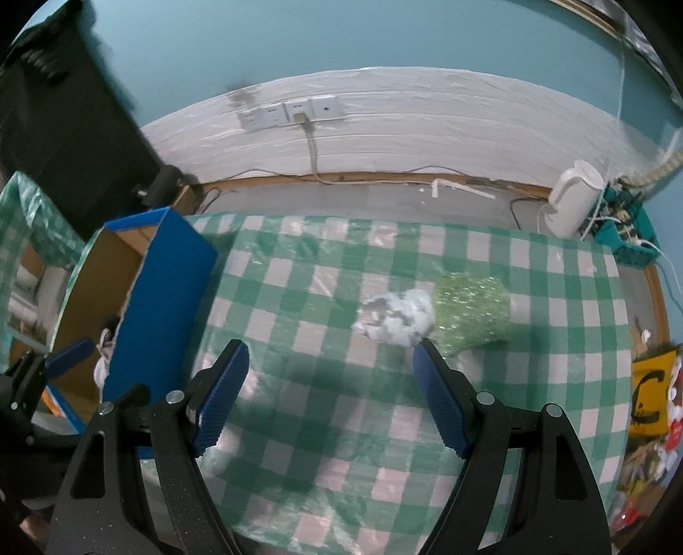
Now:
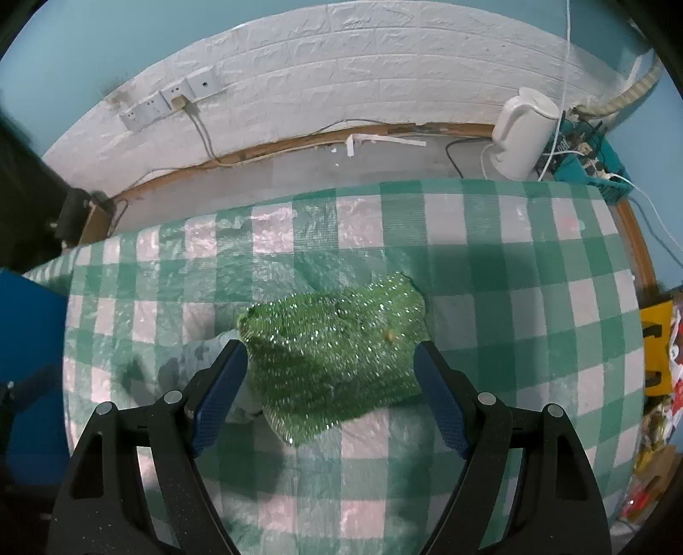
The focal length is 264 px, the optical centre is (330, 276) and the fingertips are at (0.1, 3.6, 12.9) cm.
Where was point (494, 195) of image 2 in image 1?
[540, 243]
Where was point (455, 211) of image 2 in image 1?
[512, 252]
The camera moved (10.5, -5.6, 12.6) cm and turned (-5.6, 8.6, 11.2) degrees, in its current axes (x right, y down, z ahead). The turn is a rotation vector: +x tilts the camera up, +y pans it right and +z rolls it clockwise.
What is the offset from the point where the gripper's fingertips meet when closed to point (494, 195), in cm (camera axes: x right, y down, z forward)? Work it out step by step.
Same point in image 1: (540, 243)
Lens distortion: too large to triangulate
Depth by eye ≈ 16.1 cm
Right of the camera ≈ 12.1 cm
Down from the camera ≈ -6.0 cm
Offset = (right, down, depth) - fingertips = (12.1, -6.0, 16.1) - (0.1, 3.6, 12.9) = (12.0, -9.6, 3.2) cm
If I closed now, would that point be between the fingertips? no
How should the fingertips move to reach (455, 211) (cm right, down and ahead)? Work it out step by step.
Same point in image 1: (512, 252)
Lens distortion: too large to triangulate
Depth by eye ≈ 16.5 cm
Right of the camera ≈ 8.7 cm
Down from the camera ≈ -4.5 cm
Offset = (right, down, depth) - fingertips = (8.7, -4.5, 16.5) - (0.1, 3.6, 12.9) = (8.6, -8.1, 3.6) cm
If I closed now, would that point be between the fingertips? no
